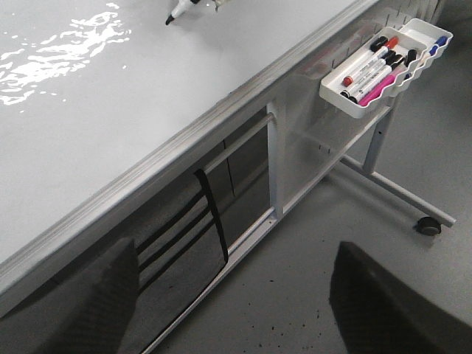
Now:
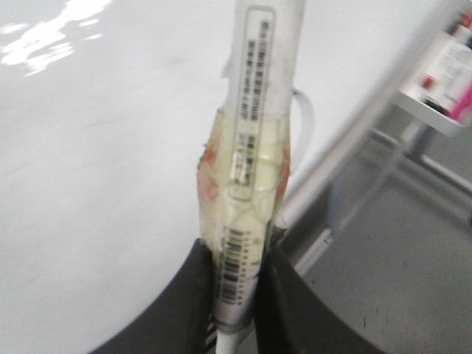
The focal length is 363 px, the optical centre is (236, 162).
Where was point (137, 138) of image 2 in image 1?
[92, 51]
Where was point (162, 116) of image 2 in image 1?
[111, 40]
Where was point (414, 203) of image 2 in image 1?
[367, 214]
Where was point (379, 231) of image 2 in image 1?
[334, 239]
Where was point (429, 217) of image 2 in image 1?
[380, 227]
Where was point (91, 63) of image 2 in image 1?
out of view
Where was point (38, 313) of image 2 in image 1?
[16, 154]
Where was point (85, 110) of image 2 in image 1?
[59, 26]
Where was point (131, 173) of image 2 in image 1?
[87, 74]
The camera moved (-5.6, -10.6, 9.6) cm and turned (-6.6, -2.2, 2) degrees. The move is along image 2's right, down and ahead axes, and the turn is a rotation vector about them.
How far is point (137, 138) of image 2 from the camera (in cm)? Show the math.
Match in image 1: (92, 51)
Lens distortion: small
Without the rotation = (92, 51) rotated by (6.6, 2.2, -2) degrees = (98, 11)
Parallax in y = 11 - 138 = -127 px
Pixels from centre = 11 - 162 = -151 px
Depth = (focal length * move down - pixels from centre * move ahead) / parallax = (363 * (-10.6) - (-151) * 9.6) / (-127) = (-3847.8 - (-1449.6)) / (-127) = -2398.2 / (-127) = 18.9 cm
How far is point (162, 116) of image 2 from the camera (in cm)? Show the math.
Match in image 1: (111, 40)
Lens distortion: small
Without the rotation = (111, 40) rotated by (6.6, 2.2, -2) degrees = (116, -2)
Parallax in y = -2 - 116 = -118 px
Pixels from centre = -2 - 162 = -164 px
Depth = (focal length * move down - pixels from centre * move ahead) / parallax = (363 * (-10.6) - (-164) * 9.6) / (-118) = (-3847.8 - (-1574.4)) / (-118) = -2273.4 / (-118) = 19.3 cm
